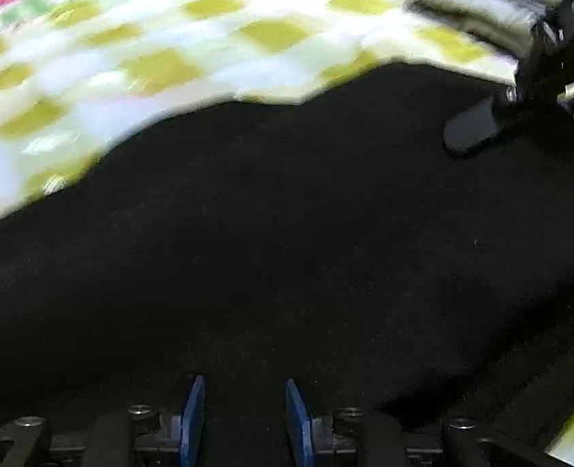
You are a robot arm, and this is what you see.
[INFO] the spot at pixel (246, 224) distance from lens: 19.4 centimetres
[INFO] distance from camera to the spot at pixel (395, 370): 15.2 centimetres
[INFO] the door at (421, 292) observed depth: Not found
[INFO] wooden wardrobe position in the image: No wooden wardrobe visible
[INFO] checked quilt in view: Y
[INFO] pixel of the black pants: (240, 239)
